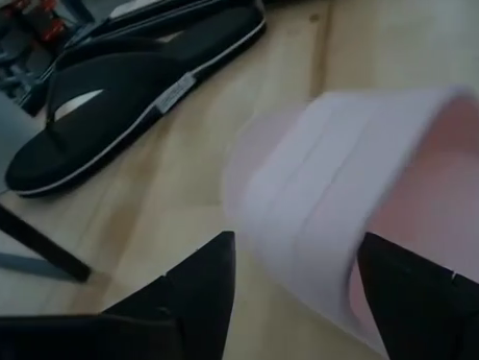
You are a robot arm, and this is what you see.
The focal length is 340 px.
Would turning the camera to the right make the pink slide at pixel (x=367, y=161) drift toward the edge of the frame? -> no
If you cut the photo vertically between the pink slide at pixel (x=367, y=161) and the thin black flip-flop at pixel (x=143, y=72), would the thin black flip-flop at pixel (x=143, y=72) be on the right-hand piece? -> no
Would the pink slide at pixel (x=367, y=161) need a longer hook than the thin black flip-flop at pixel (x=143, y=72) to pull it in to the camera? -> no
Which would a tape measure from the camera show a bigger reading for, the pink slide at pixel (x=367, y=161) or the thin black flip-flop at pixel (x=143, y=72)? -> the thin black flip-flop
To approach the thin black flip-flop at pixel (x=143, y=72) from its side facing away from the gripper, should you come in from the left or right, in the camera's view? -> left
